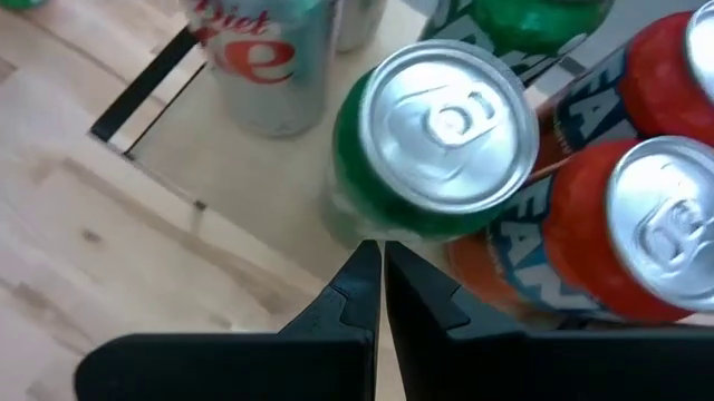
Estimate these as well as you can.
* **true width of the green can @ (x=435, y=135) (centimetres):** 6.2
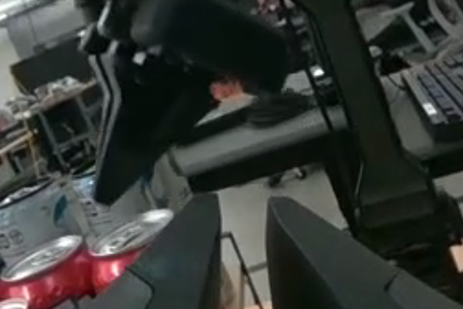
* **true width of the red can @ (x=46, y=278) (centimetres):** 4.9
